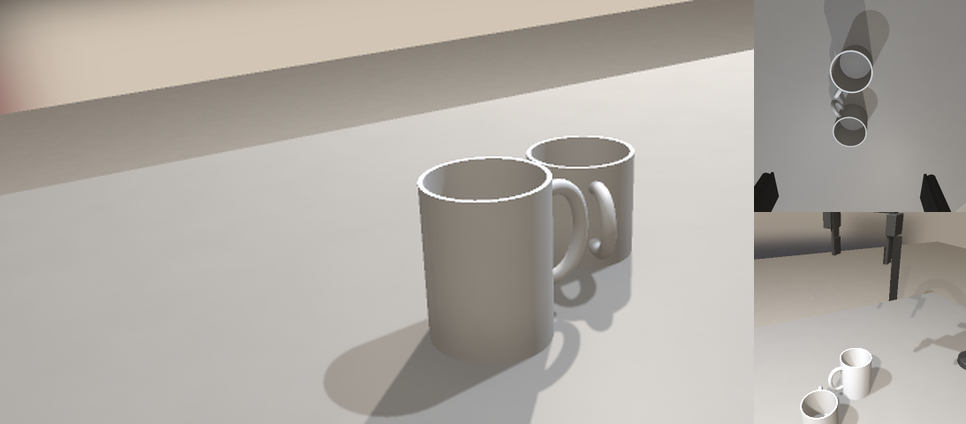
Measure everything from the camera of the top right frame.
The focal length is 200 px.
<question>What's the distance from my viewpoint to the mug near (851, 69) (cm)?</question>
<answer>Roughly 46.8 centimeters</answer>
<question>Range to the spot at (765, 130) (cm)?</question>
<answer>Roughly 55.0 centimeters</answer>
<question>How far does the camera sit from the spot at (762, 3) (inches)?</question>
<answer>Roughly 16.9 inches</answer>
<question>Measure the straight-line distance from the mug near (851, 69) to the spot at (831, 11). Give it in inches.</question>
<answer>Roughly 5.2 inches</answer>
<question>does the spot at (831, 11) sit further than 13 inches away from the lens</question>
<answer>Yes</answer>
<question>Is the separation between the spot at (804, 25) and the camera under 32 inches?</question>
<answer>Yes</answer>
